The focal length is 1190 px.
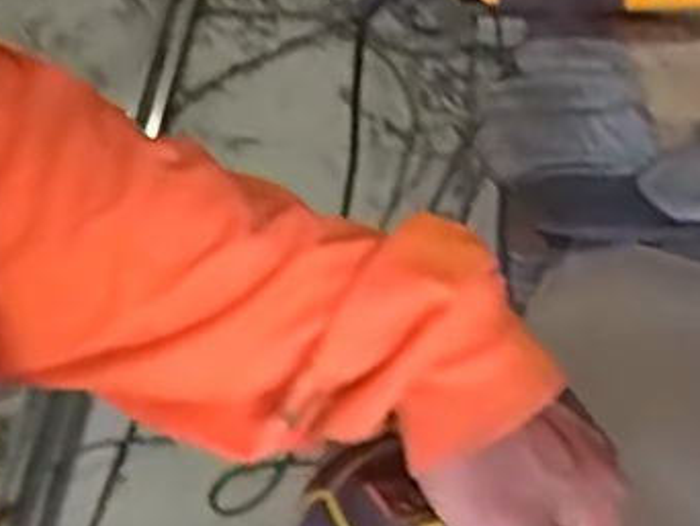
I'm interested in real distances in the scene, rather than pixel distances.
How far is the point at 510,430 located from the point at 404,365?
0.139 feet

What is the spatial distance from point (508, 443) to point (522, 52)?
329 mm

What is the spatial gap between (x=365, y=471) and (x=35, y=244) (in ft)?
0.44

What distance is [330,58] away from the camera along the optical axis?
197.2 cm

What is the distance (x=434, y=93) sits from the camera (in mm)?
2029

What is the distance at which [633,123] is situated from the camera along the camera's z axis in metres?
0.61

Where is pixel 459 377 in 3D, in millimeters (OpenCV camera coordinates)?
(37, 39, 402)

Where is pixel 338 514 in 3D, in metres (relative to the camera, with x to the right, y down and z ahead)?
(-0.003, 0.087, 0.412)

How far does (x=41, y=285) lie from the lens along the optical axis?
1.320 feet

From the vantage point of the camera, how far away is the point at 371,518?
0.41 metres

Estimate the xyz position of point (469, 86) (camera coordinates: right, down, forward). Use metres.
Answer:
(0.204, -0.299, 2.006)

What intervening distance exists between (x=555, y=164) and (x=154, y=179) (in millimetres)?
247

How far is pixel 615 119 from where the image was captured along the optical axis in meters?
0.61

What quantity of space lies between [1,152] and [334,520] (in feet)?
0.53

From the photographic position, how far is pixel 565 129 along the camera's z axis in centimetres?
61.2

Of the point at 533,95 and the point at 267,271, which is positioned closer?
the point at 267,271

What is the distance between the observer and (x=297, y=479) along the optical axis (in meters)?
1.46

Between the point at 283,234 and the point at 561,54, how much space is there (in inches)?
11.78

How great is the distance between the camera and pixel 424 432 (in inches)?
16.15
